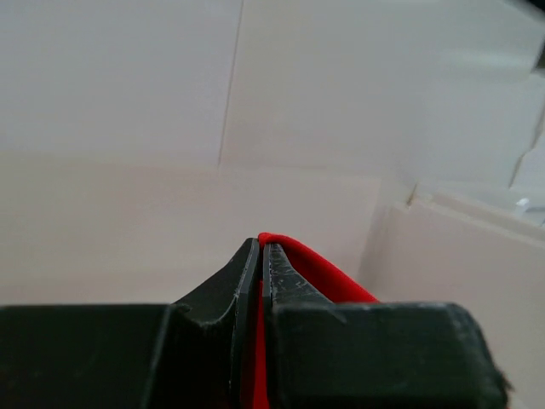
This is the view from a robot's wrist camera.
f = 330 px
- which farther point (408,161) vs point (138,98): point (408,161)
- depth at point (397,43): 91 cm
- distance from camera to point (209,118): 74 cm
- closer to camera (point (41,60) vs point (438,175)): point (41,60)
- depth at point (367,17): 84 cm
